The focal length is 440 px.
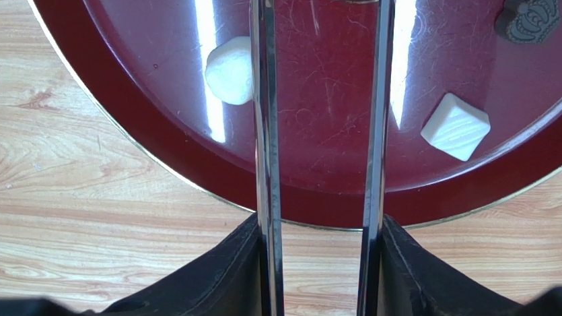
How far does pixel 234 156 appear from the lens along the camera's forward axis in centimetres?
25.3

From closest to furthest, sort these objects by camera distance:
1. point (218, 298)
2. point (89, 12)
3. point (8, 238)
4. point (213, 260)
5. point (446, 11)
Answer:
point (218, 298) → point (213, 260) → point (446, 11) → point (89, 12) → point (8, 238)

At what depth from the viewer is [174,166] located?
0.772ft

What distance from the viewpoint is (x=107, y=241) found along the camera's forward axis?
30.0 cm

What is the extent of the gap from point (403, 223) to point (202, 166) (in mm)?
114

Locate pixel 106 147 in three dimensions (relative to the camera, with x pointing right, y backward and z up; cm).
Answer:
(-10.3, -26.7, 0.6)

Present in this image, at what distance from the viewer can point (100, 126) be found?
26.1 cm

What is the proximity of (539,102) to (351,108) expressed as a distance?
9.8cm

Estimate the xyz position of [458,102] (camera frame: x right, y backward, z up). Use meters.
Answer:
(0.090, -0.213, 0.028)

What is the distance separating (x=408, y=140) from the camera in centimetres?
23.6

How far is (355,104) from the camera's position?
23.1 centimetres

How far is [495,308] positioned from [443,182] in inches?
7.34

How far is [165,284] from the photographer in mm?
86

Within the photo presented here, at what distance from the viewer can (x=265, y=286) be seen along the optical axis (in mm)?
120

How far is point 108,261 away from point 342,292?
162mm

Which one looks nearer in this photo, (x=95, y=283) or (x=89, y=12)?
(x=89, y=12)

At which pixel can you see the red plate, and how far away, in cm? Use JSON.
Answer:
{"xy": [501, 82], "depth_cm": 21.5}

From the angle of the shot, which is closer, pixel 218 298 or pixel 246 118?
pixel 218 298
